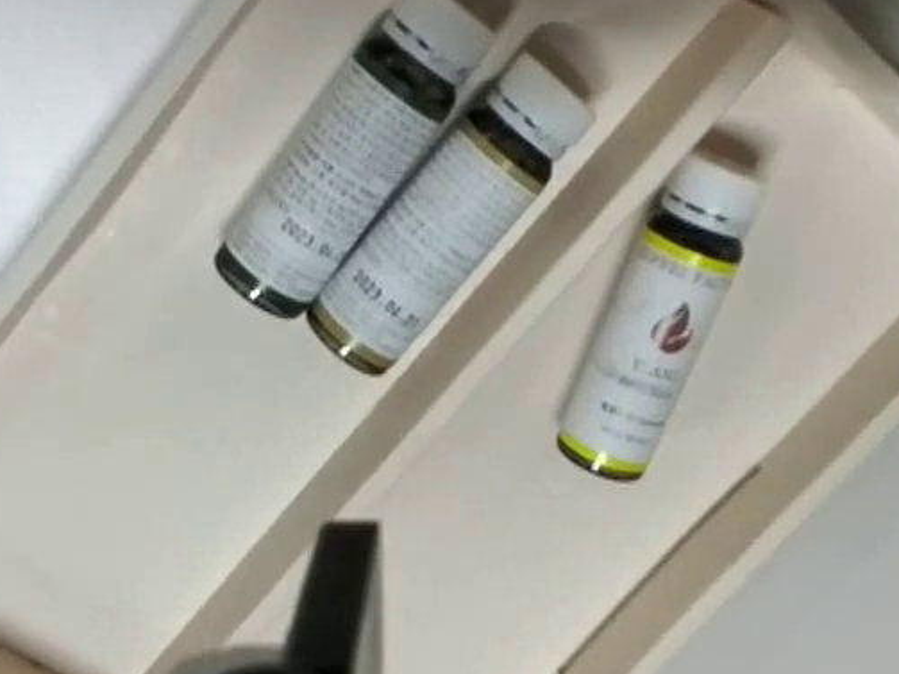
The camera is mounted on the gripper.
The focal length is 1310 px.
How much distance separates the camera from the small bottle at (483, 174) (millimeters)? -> 282mm
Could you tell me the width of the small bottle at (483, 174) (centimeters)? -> 2.3cm
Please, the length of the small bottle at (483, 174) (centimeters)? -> 7.7cm
